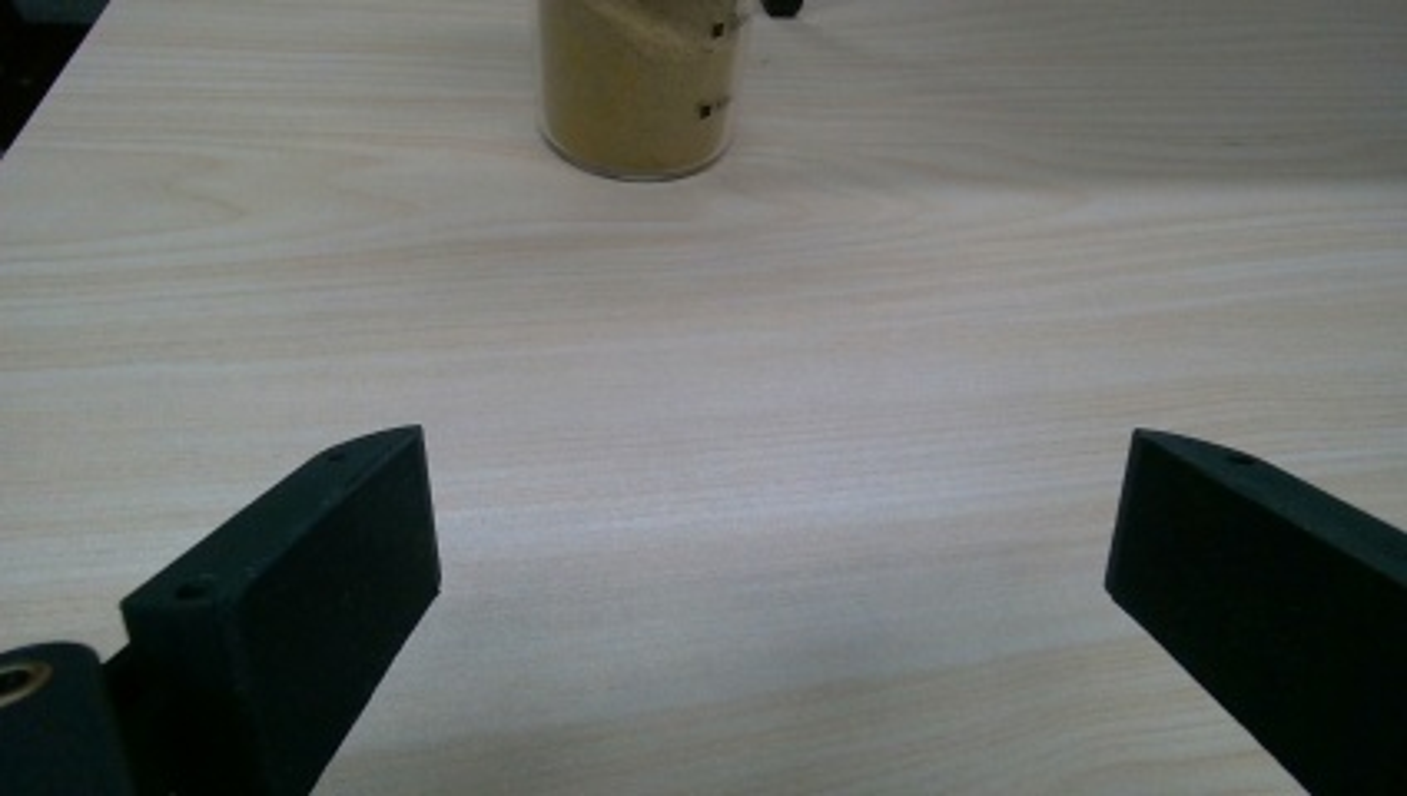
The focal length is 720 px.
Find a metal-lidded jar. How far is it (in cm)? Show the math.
Position in the image: (642, 87)
Endpoints: (542, 91), (735, 91)
Size in pixels = 735 - 542 = 193 px
Actual size ≈ 7.5 cm
Depth = focal length · actual size / size in pixels = 720 · 7.5 / 193 = 28.0 cm
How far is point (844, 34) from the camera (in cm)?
39.5
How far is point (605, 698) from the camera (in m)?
0.162
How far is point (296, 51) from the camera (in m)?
0.329
